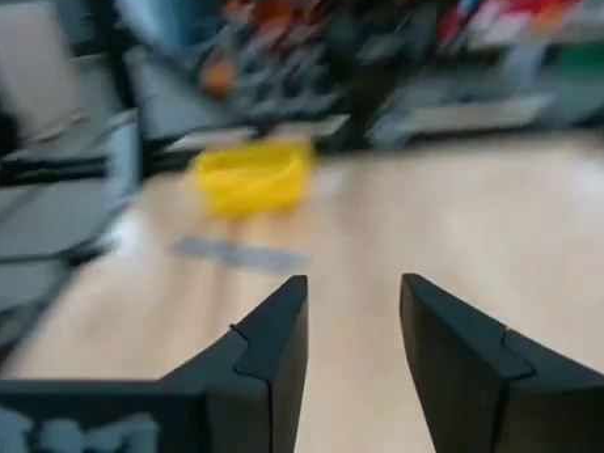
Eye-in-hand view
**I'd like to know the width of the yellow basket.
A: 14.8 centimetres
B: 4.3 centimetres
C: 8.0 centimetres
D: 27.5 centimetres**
A: 14.8 centimetres

